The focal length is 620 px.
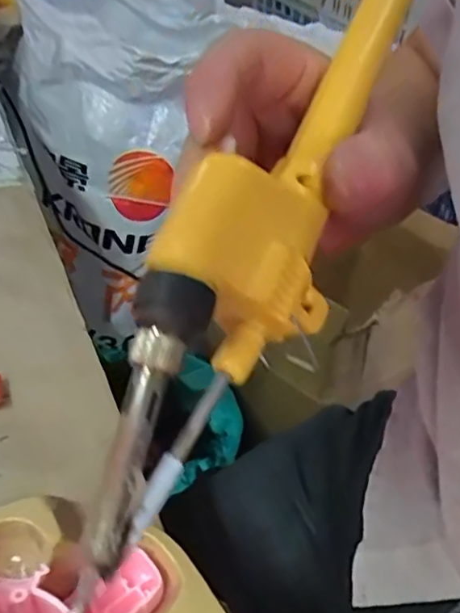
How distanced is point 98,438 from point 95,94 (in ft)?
1.756

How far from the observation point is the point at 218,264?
152mm

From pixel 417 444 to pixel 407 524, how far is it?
0.039 metres

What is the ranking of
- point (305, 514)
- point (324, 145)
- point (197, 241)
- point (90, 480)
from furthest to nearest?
1. point (305, 514)
2. point (90, 480)
3. point (324, 145)
4. point (197, 241)

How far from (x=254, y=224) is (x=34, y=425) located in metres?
0.191

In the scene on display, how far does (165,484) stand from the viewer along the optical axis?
14.6 cm

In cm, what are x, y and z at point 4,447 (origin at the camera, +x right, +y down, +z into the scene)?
(-10.5, 6.6, 29.0)

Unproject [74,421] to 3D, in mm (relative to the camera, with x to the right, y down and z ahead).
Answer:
(-76, 57, 304)

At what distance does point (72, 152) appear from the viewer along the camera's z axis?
757mm

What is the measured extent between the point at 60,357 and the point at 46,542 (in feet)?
0.546

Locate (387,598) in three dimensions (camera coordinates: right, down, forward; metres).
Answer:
(0.068, 0.126, 0.255)

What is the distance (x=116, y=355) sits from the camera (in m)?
0.864

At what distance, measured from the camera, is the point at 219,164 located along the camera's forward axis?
0.513 feet

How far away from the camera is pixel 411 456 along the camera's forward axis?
285mm

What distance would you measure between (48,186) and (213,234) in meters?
0.764

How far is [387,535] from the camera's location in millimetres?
271

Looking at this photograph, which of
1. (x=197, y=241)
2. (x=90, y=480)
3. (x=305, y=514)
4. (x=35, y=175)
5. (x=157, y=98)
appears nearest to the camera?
(x=197, y=241)

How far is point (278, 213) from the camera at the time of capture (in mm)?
163

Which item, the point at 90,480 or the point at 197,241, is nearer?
the point at 197,241

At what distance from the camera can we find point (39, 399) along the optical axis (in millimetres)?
320

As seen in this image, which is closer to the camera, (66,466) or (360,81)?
(360,81)

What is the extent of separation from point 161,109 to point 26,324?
443 millimetres

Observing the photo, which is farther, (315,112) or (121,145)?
(121,145)
